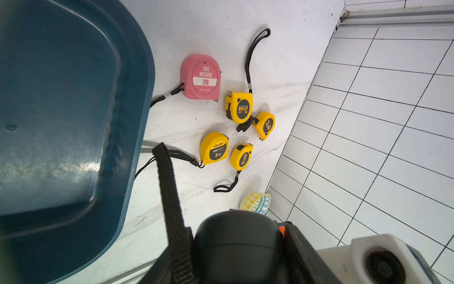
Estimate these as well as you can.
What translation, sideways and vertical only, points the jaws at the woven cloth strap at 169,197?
left: 28 millimetres; up: 36 millimetres
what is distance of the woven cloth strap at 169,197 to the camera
70 millimetres
